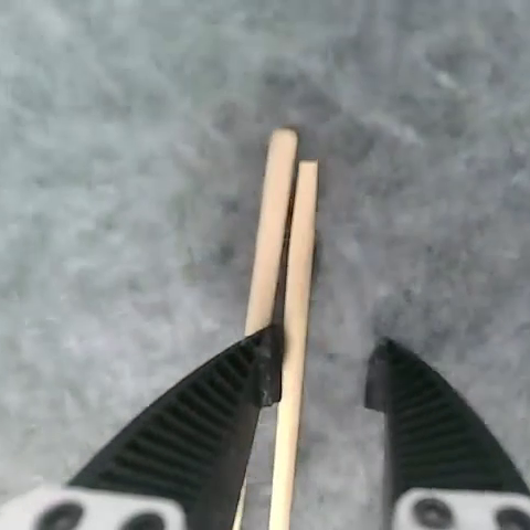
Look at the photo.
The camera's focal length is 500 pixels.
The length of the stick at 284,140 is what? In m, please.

~0.05m.

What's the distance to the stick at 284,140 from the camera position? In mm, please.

~104mm.

